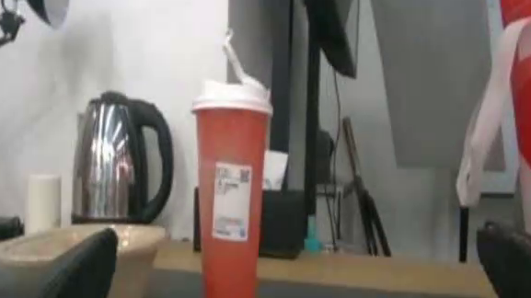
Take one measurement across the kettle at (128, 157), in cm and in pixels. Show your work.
Physical size ≈ 19.4 cm
Endpoints: (75, 157), (172, 157)
Apparent size = 172 - 75 = 97 px
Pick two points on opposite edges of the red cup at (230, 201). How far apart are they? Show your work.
Physical size ≈ 6.7 cm
Endpoints: (199, 202), (260, 201)
Apparent size = √((260 - 199)² + (202 - 201)²) = 61 px
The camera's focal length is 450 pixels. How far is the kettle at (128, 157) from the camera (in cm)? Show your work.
Depth = focal length · physical size / apparent size = 450 · 19.4 / 97 = 90.0 cm
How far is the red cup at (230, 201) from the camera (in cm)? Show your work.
Depth = focal length · physical size / apparent size = 450 · 6.7 / 61 = 49.4 cm
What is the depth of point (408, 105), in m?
1.88
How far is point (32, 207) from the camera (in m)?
0.87
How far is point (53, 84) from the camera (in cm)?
107.1
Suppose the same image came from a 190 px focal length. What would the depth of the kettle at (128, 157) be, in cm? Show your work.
Depth = focal length · physical size / apparent size = 190 · 19.4 / 97 = 38.0 cm
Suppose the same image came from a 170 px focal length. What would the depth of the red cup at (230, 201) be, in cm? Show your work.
Depth = focal length · physical size / apparent size = 170 · 6.7 / 61 = 18.7 cm
